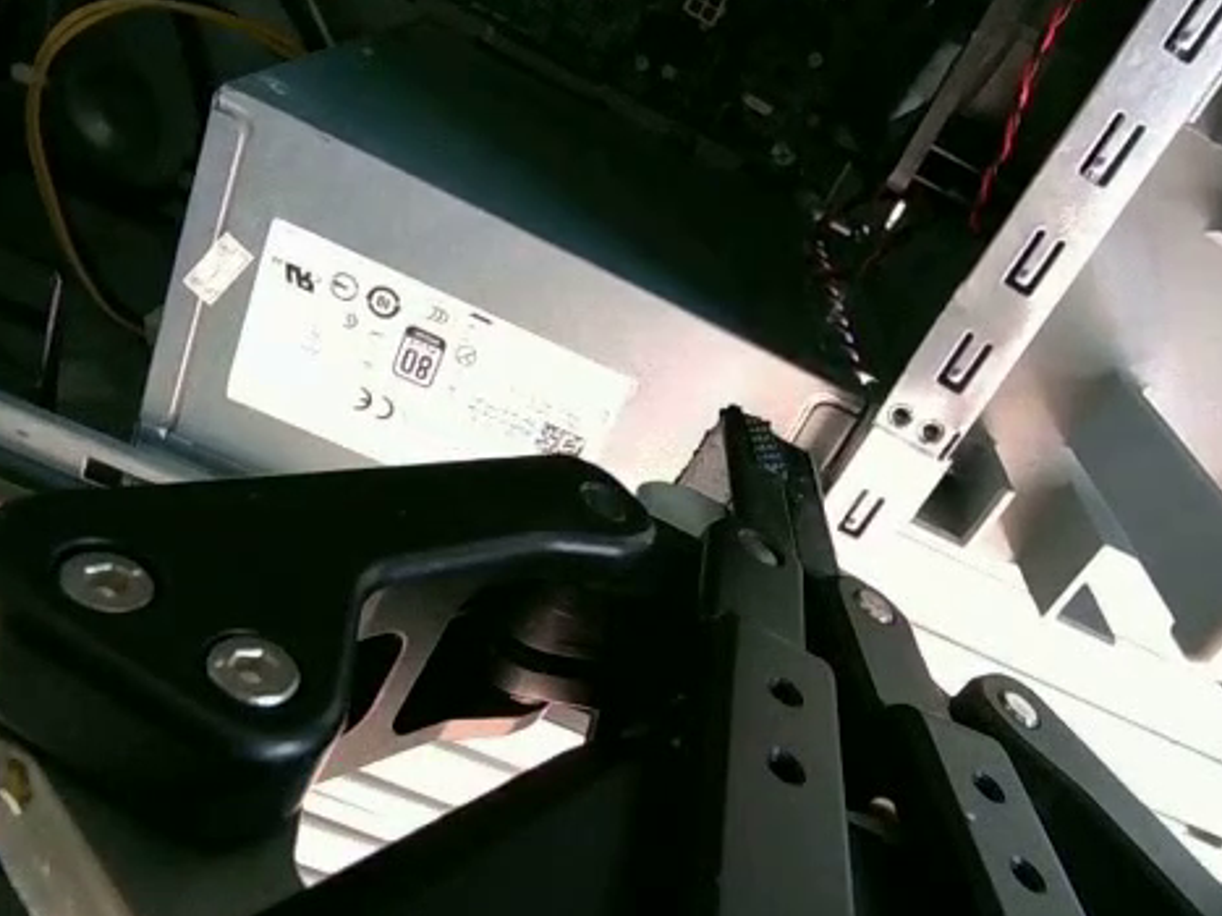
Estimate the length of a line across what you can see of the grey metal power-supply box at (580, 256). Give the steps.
True size ≈ 15.1 cm
Edges: (182, 243), (804, 264)
Apparent size = √((804 − 182)² + (264 − 243)²) = 622 px
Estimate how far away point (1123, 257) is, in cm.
34.9
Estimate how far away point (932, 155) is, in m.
0.189
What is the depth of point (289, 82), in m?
0.205
